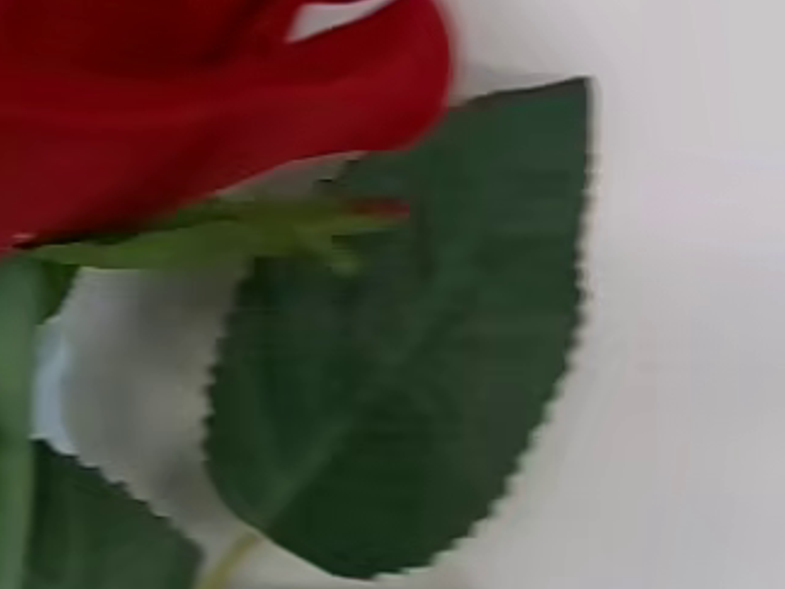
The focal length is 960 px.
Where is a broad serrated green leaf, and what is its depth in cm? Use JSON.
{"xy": [396, 410], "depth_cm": 11.5}
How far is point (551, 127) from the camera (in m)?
0.124
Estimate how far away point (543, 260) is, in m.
0.121
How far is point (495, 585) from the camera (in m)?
0.152
